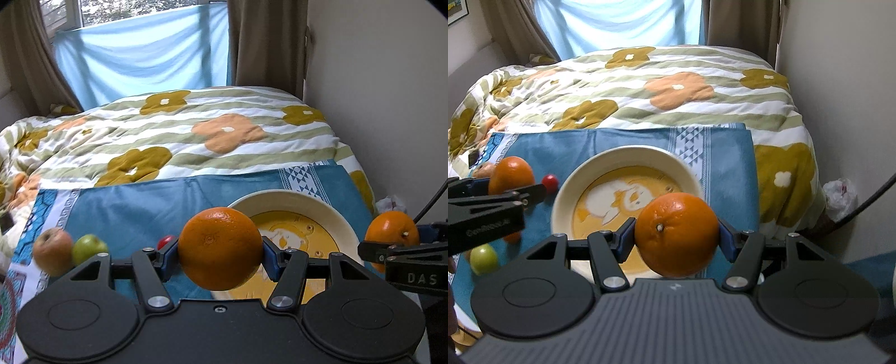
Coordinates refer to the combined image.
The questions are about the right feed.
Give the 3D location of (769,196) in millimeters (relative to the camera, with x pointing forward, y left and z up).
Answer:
(495, -245, -58)

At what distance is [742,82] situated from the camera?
2.689 ft

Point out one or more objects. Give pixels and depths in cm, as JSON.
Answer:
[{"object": "cream yellow-centred ceramic bowl", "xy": [565, 193], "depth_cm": 27.0}]

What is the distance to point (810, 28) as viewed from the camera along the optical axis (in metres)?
0.655

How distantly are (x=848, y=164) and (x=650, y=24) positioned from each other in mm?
1489

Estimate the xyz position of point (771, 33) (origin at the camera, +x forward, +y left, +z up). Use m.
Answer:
(0.993, -0.606, 0.878)

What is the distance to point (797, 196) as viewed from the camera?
49.4 cm

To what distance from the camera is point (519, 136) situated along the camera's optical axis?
0.416m

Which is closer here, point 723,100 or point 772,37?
point 723,100

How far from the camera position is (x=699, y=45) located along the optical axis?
106.0cm

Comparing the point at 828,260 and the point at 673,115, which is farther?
the point at 673,115

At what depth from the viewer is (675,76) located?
862mm

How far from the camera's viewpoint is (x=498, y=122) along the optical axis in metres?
0.832

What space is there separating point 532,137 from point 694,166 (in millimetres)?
385

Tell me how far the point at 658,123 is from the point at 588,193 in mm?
458

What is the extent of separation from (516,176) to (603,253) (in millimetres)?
134

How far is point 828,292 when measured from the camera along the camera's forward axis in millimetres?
42

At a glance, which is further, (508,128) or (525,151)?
(508,128)
